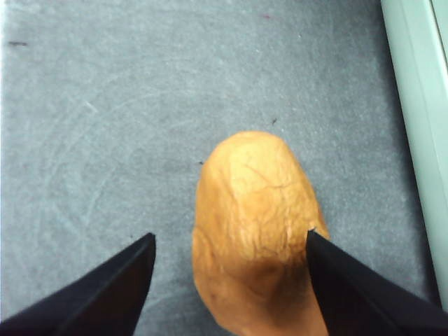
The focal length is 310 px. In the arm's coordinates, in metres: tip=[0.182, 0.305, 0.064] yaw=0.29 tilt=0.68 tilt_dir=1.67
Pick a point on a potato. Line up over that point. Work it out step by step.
Potato: at (252, 210)
Where the gripper would land: (232, 242)
Offset right in the picture: about 0.006 m
Offset up in the picture: about 0.011 m
Picture right, in the arm's axes = (cos(yaw), sin(yaw)) = (cos(0.29), sin(0.29)) = (0.958, 0.286)
Picture up, in the arm's axes = (-sin(yaw), cos(yaw)) = (-0.286, 0.958)
Move = offset right * picture right + offset up * picture up = 0.006 * (0.958, 0.286) + 0.011 * (-0.286, 0.958) = (0.003, 0.012) m
Target = tip + move = (0.182, 0.305) + (0.003, 0.012) = (0.185, 0.317) m
Length of the move = sqrt(0.003^2 + 0.012^2) = 0.012 m
Already lined up (within 0.02 m)? 0.012 < 0.02, so yes
